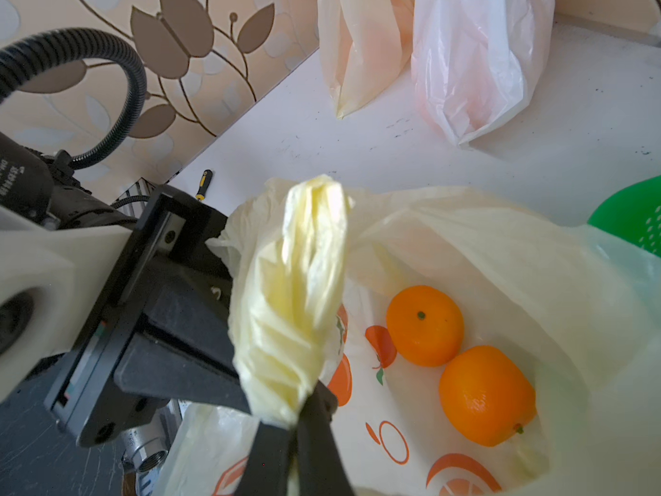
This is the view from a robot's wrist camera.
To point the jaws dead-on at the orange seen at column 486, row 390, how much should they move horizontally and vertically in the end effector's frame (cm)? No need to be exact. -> Right: 16 cm, down: 15 cm.
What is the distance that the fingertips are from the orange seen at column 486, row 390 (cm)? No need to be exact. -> 24 cm.
